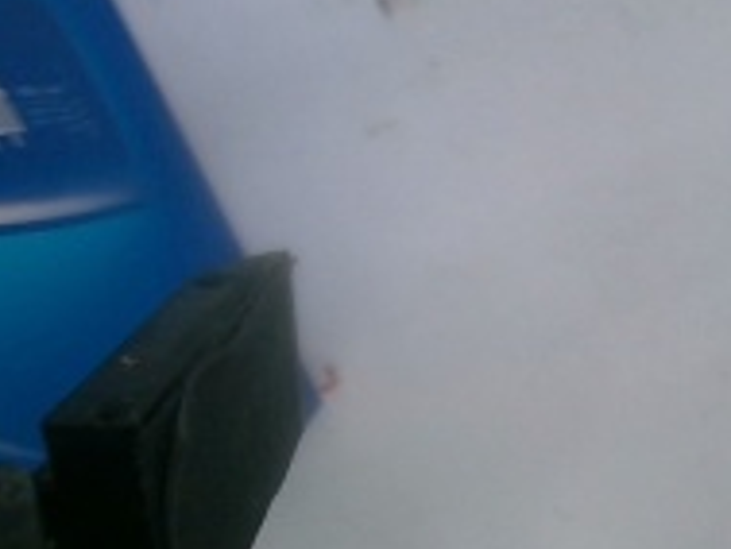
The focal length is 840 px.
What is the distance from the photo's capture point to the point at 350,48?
285 mm

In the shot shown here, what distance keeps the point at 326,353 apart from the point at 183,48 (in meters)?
0.118

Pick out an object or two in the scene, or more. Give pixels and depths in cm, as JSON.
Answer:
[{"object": "smudged sheet", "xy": [616, 206], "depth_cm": 28.1}]

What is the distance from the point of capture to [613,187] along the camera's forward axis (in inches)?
11.03

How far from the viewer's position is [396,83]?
285 millimetres

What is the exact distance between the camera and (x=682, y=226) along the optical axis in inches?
10.98

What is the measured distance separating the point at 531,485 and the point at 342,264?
110 mm

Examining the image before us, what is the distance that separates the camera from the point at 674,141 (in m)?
0.272

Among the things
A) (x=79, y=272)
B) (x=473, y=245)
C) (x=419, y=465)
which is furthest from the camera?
(x=419, y=465)

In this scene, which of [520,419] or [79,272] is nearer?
[79,272]

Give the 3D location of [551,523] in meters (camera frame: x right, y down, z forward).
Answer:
(0.072, 0.096, 0.317)

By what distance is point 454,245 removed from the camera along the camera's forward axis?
29.6 cm

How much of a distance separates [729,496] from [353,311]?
15.7 centimetres

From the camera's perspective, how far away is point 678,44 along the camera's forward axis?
26.4cm

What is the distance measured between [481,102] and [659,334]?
0.104 metres

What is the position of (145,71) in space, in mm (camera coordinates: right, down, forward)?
(-73, -69, 295)

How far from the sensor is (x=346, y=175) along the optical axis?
297 mm

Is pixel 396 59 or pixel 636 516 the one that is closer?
pixel 396 59
